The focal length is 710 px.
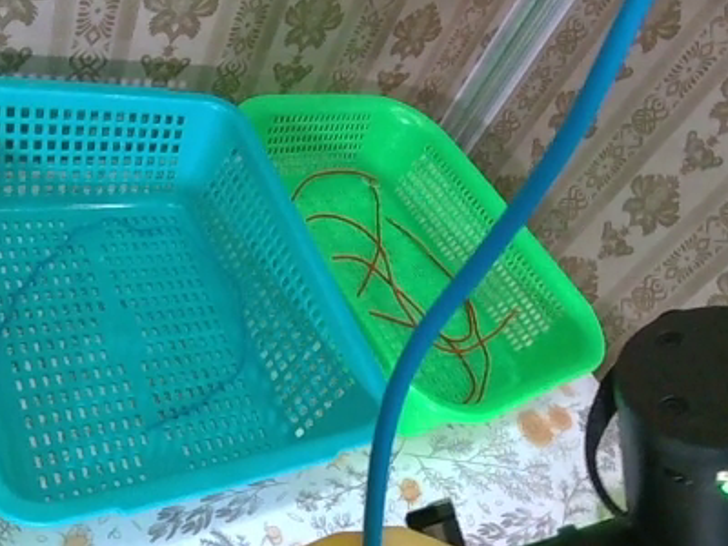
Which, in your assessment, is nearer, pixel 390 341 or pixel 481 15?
pixel 390 341

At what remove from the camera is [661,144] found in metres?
0.77

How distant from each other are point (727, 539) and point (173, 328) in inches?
18.39

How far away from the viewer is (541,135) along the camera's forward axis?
882 millimetres

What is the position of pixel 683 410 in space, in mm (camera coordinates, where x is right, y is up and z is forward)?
(84, -36, 184)

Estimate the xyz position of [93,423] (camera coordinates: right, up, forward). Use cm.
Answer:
(-19.2, -10.7, 49.6)

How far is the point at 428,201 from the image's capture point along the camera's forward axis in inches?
31.70

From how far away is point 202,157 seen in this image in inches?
25.57

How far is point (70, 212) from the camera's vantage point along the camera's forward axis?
0.61 metres

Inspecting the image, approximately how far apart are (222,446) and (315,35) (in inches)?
16.65

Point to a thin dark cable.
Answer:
(117, 324)

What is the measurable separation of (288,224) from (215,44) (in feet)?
0.71

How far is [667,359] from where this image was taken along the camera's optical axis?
199 millimetres

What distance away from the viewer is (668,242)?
0.77 m

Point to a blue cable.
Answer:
(499, 233)

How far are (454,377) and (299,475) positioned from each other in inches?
8.04

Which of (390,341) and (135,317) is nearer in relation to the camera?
(135,317)

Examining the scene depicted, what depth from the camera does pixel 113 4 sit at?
586mm

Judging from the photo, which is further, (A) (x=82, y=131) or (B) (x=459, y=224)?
(B) (x=459, y=224)
